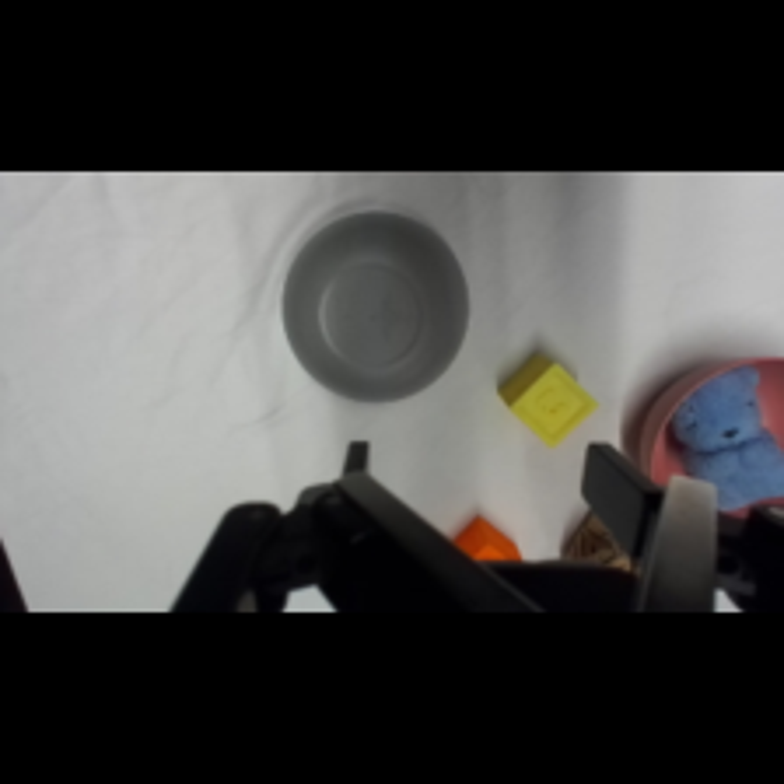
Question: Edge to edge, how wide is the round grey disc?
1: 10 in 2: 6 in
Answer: 2: 6 in

